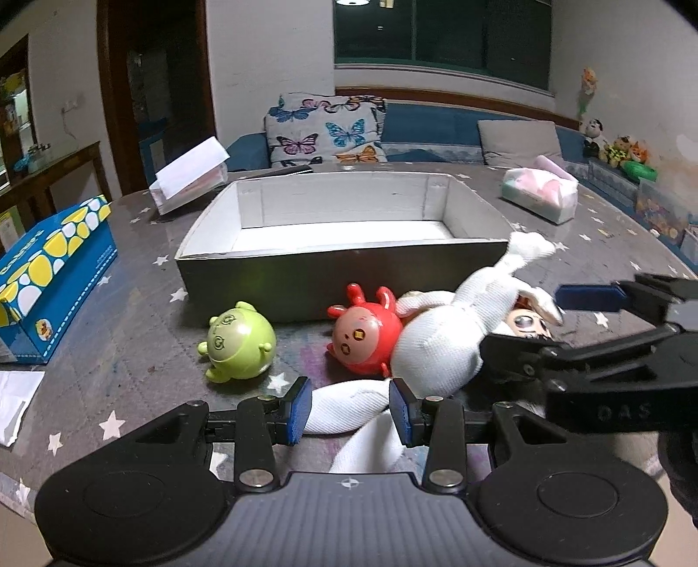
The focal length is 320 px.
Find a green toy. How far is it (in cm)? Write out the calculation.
Position in the image: (241, 341)
Endpoints: (218, 316), (254, 377)
Apparent size = sqrt((254 - 218)^2 + (377 - 316)^2) = 71 px
Actual size: about 4.7 cm
Distance from the camera = focal length * actual size / apparent size = 320 * 4.7 / 71 = 21.2 cm
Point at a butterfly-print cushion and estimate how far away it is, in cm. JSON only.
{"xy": [309, 128], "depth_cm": 151.3}
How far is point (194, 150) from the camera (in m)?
0.450
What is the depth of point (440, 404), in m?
0.100
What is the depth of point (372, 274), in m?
0.242
